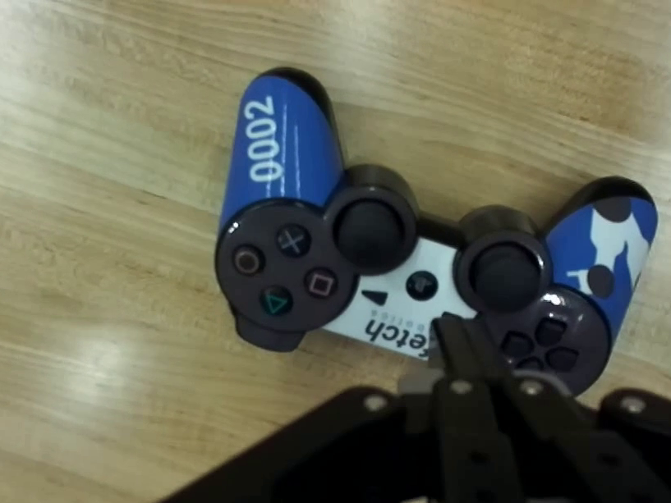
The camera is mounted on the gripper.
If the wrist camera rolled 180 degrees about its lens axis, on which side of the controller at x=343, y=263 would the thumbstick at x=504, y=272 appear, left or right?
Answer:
left
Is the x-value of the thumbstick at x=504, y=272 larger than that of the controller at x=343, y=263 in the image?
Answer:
yes
